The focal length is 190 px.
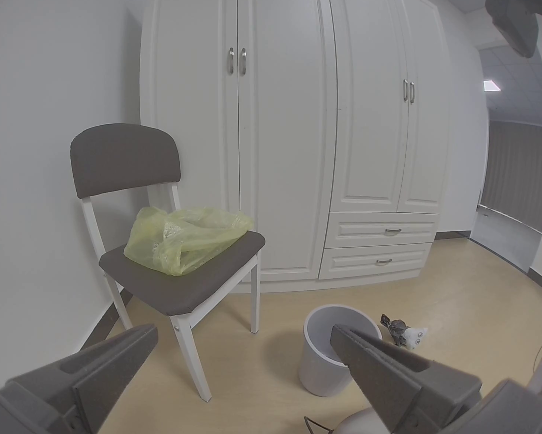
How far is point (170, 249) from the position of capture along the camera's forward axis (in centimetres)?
32.7

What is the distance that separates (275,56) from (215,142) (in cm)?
42.0

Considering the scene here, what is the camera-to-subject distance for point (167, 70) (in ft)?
1.905

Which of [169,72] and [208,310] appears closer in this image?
[208,310]

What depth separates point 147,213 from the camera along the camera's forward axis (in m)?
0.417

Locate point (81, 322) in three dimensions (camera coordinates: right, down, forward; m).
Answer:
(-0.685, 0.380, 0.427)

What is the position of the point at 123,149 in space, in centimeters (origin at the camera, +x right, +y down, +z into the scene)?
(-43.3, -21.3, 46.1)

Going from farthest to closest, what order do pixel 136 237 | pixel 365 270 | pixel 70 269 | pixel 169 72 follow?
pixel 365 270
pixel 169 72
pixel 70 269
pixel 136 237

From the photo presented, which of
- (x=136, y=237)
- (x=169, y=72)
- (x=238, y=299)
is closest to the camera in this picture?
(x=136, y=237)

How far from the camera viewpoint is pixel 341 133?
0.767 m

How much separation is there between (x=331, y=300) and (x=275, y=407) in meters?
0.605

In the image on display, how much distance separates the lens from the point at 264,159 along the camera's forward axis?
755mm

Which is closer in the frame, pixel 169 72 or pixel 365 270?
pixel 169 72

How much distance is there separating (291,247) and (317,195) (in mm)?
263

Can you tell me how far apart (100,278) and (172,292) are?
23.94 inches

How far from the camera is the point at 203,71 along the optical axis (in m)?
0.610

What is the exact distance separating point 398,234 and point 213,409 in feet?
3.768

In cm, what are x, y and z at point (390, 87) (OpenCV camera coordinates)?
(56.0, -59.6, 73.0)

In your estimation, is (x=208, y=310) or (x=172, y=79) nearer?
(x=208, y=310)

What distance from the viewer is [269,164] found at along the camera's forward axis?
2.502ft

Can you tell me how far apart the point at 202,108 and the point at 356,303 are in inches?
44.92

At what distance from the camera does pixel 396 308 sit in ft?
2.832

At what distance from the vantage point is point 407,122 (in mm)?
792
